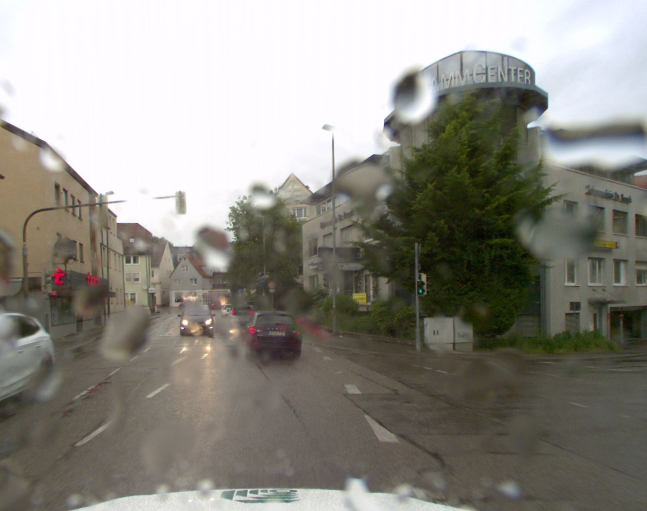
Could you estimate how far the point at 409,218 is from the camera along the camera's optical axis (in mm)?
22146

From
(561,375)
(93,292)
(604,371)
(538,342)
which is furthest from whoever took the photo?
(93,292)

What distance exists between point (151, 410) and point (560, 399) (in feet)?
24.5

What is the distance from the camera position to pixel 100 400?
23.9ft

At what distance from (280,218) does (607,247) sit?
29638mm

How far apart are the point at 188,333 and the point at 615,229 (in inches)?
1085

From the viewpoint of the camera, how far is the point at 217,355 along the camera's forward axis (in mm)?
14253

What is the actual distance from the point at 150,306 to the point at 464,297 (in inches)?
2284

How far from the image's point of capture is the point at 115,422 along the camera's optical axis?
5836 mm

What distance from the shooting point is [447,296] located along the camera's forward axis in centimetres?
2111

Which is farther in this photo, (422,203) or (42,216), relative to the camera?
(42,216)

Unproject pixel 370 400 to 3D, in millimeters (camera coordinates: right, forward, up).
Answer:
(754, 8089, -2465)

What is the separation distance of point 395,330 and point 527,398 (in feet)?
48.8

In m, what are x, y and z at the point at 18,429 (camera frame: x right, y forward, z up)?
(-4.03, 5.46, -2.24)

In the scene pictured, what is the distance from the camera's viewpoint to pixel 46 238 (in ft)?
71.0

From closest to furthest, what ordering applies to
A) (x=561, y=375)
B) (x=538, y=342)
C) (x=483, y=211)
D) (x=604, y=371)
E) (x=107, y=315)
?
(x=561, y=375) → (x=604, y=371) → (x=483, y=211) → (x=538, y=342) → (x=107, y=315)

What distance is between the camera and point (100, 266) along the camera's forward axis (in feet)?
107

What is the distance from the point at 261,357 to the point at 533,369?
826 cm

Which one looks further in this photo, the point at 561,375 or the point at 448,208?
the point at 448,208

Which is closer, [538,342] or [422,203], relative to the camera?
[422,203]

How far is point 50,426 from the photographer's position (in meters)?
5.62

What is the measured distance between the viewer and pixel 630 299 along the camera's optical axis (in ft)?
113

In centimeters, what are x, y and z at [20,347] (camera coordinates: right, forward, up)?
(-530, 739, -156)
